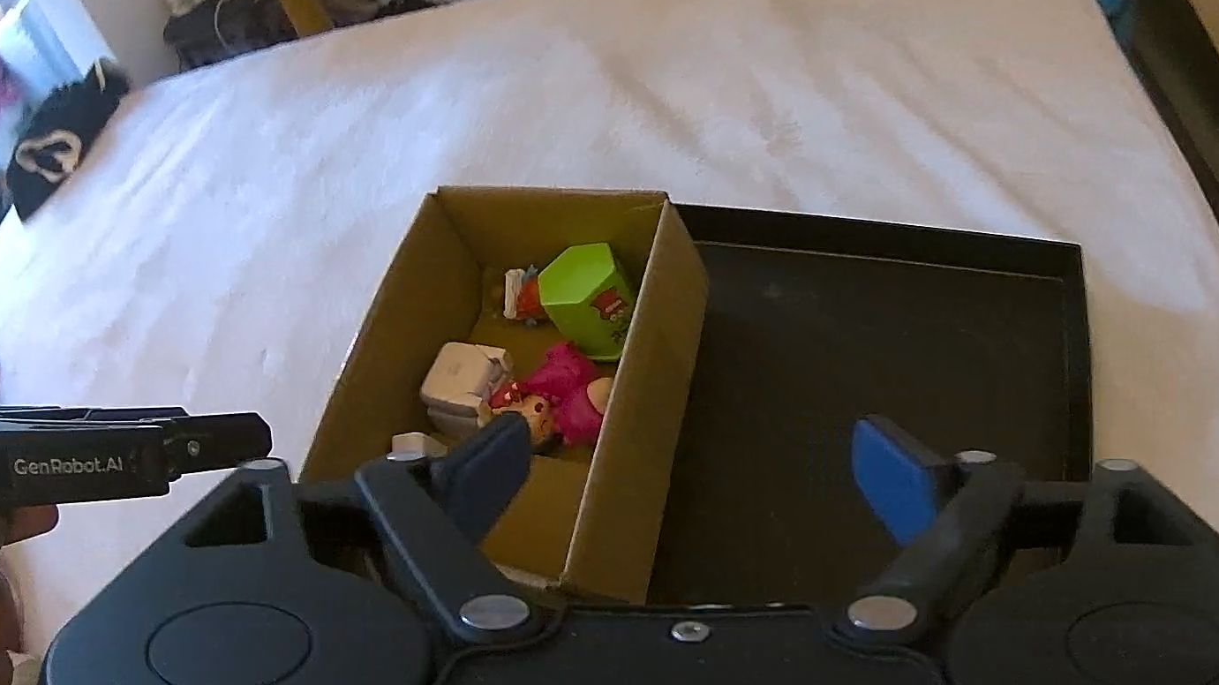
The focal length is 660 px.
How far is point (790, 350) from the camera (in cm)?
38.4
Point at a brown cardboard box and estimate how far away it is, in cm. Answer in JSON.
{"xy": [581, 529], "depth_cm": 24.7}
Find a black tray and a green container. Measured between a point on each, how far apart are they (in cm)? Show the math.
Black tray: pixel (959, 337), depth: about 36.8 cm
Green container: pixel (585, 293), depth: about 34.9 cm
Offset in the image plane: about 21.8 cm
Depth offset = 36.8 - 34.9 = 1.9 cm
Distance = sqrt(offset in the image plane^2 + depth offset^2) = sqrt(21.8^2 + 1.9^2) = 21.9 cm
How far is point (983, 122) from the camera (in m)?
0.485
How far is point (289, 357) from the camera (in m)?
0.444
